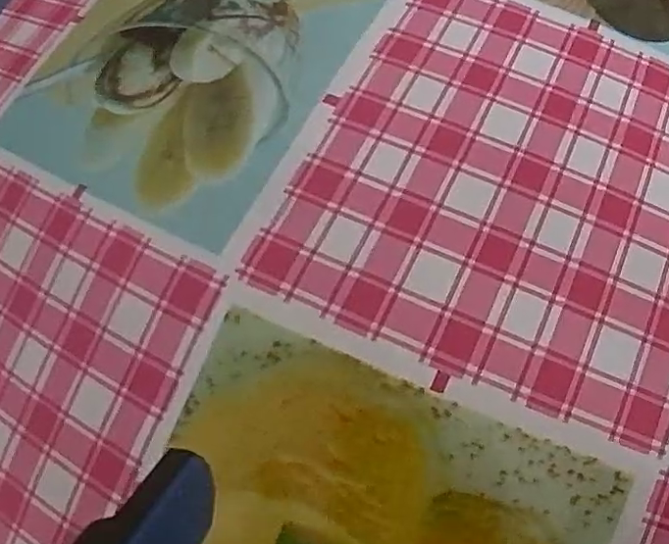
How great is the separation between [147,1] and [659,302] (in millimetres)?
205

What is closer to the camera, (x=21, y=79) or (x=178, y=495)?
(x=178, y=495)

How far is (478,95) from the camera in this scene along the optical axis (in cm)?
17.3

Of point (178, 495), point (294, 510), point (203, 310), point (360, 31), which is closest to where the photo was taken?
point (178, 495)

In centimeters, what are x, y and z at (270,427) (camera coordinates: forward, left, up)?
(14.8, 1.7, -3.9)

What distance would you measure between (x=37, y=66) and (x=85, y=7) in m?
0.031

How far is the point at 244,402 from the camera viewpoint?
0.495 feet

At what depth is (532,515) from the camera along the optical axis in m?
0.132

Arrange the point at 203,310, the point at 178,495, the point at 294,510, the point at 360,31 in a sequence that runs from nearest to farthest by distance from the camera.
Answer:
the point at 178,495, the point at 294,510, the point at 203,310, the point at 360,31

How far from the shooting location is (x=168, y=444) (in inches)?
5.90

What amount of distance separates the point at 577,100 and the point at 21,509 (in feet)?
0.677

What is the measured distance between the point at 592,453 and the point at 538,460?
0.047 feet

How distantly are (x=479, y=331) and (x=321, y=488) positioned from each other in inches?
2.21

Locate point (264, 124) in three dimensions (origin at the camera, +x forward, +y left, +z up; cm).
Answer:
(17.9, 2.2, 4.4)

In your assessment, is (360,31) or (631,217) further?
(360,31)

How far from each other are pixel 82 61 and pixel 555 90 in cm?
16.6

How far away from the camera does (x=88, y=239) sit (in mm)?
173

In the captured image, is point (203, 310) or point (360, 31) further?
point (360, 31)

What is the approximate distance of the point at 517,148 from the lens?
166mm

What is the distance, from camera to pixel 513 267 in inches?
6.07

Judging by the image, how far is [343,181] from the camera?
169 millimetres

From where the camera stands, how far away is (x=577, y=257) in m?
0.153

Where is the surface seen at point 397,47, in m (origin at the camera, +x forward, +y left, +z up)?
(0.183, -0.018, 0.072)
